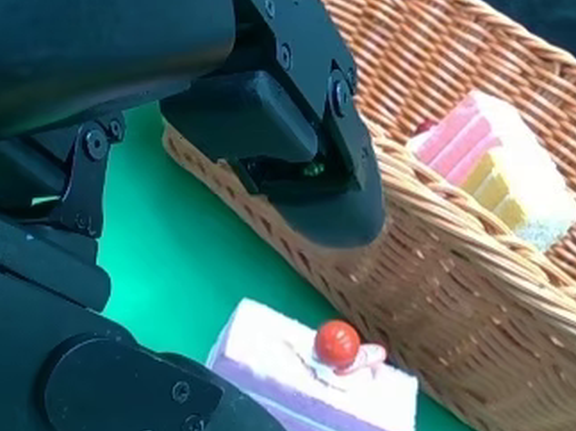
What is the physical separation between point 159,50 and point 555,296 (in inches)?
5.94

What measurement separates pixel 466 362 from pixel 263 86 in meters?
0.151

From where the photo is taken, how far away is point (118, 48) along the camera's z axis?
0.274 ft

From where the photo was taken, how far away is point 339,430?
0.695 ft

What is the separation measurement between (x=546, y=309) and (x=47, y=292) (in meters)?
0.149

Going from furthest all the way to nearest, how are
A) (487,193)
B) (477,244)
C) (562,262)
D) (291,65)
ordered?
(562,262) → (487,193) → (477,244) → (291,65)

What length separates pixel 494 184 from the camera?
268 mm

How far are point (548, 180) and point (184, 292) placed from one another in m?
0.145

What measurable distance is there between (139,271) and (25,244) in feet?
0.553

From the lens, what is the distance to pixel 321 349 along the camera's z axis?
0.699ft

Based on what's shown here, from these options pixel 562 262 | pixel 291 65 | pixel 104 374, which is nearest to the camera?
pixel 104 374

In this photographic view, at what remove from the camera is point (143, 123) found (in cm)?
34.0

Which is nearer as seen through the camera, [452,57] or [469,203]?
[469,203]

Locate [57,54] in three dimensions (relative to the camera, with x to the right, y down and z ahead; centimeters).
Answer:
(-2.5, -1.8, 7.6)

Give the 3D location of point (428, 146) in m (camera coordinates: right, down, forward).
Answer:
(0.061, -0.029, 0.310)

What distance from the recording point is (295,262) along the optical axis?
0.295 m

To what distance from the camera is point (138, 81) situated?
0.290ft

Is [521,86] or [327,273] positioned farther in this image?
[521,86]

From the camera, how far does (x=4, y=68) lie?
0.072 meters

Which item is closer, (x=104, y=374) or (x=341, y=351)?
(x=104, y=374)

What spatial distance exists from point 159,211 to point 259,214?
0.141 feet

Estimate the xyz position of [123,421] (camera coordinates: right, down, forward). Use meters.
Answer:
(-0.026, 0.032, 0.107)

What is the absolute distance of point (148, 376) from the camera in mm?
110
